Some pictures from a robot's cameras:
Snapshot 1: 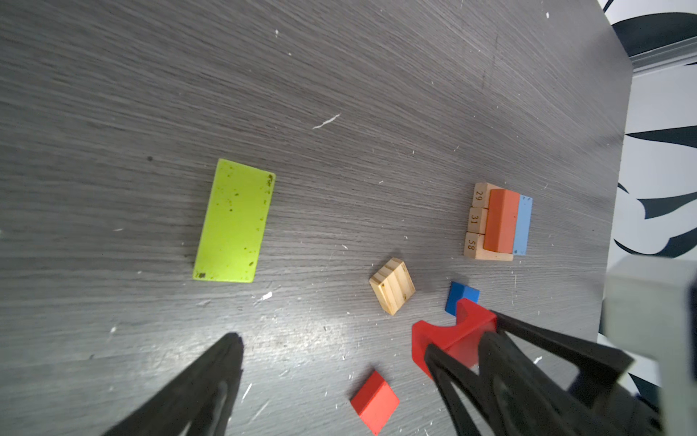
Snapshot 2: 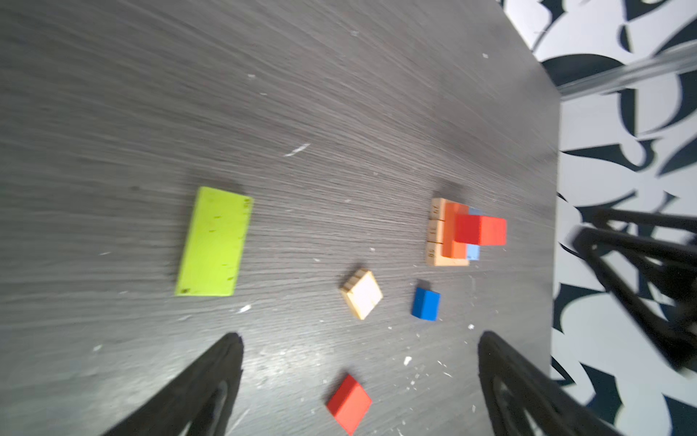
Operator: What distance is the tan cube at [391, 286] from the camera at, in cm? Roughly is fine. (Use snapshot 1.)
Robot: roughly 19 cm
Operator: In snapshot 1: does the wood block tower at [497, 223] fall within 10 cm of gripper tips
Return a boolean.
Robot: false
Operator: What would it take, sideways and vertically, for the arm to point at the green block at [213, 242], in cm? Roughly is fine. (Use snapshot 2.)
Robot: 9 cm to the left, 0 cm up
